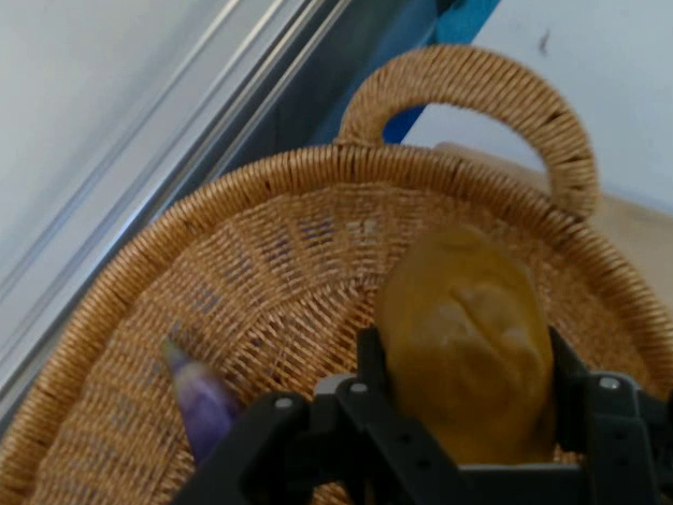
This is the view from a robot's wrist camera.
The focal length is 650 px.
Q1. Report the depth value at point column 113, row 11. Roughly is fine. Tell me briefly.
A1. Roughly 438 millimetres.

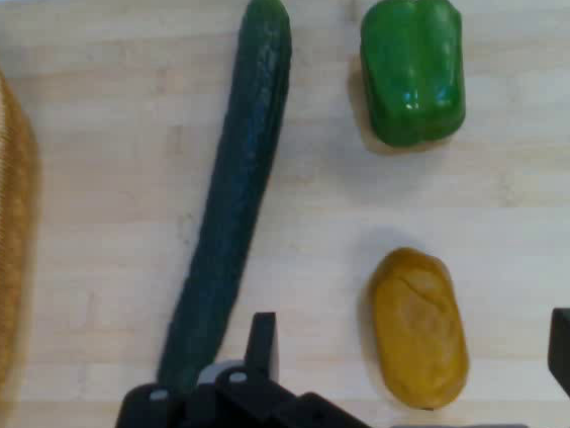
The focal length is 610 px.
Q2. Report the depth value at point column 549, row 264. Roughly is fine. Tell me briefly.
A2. Roughly 388 millimetres.

